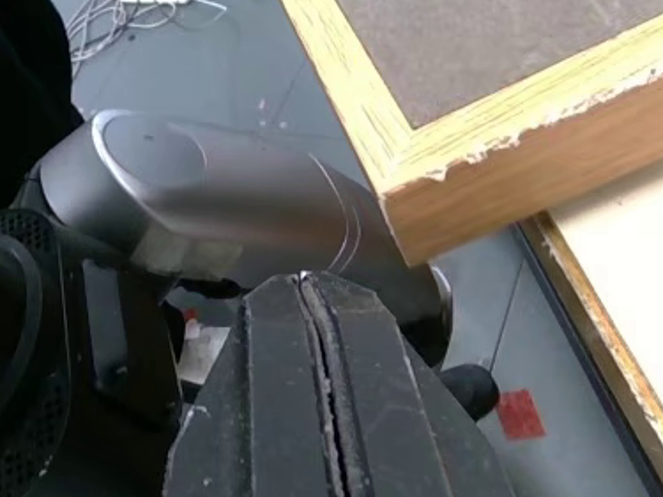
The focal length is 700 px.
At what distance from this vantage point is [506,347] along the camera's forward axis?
102.8 cm

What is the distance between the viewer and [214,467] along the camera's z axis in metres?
0.063

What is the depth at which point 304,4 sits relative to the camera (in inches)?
7.10

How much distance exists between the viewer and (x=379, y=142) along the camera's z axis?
0.493ft

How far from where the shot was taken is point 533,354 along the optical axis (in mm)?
1011

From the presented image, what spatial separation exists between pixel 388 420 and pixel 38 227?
0.662ft

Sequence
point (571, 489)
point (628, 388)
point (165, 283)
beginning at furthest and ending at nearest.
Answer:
1. point (571, 489)
2. point (165, 283)
3. point (628, 388)

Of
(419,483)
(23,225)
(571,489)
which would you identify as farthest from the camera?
(571,489)

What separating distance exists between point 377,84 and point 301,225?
0.235 m

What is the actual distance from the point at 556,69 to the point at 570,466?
0.876m

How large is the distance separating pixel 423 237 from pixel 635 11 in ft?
0.202

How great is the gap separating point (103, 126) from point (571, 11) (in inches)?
9.00

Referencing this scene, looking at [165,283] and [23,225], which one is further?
[165,283]

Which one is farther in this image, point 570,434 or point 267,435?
point 570,434

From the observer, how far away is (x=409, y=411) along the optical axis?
0.229 ft

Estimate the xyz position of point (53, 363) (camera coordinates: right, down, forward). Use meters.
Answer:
(-0.084, 0.035, 0.202)

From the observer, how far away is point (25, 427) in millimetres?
192

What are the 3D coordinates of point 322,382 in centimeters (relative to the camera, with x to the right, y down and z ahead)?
(-0.1, 1.4, 7.2)

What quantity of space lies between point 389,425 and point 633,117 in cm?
10.0

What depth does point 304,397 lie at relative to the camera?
0.228ft

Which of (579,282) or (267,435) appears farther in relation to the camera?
(579,282)

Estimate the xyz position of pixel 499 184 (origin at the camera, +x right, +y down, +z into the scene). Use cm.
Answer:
(3.4, -1.3, 14.8)

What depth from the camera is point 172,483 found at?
62 millimetres
